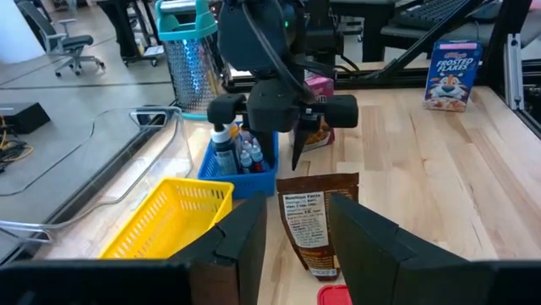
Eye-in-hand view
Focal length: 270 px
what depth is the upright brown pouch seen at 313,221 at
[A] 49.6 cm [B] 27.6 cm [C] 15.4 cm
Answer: [B]
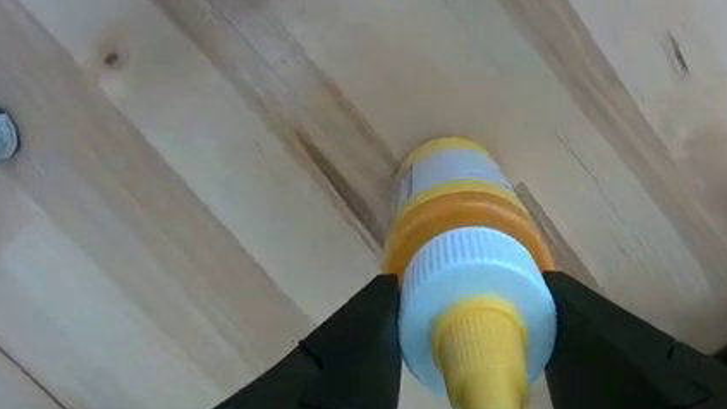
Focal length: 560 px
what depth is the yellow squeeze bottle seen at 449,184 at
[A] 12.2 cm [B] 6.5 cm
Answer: [A]
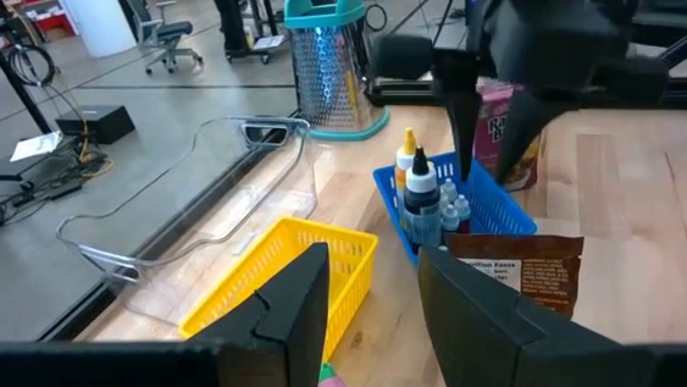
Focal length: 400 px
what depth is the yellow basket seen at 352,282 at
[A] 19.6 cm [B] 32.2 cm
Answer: [B]
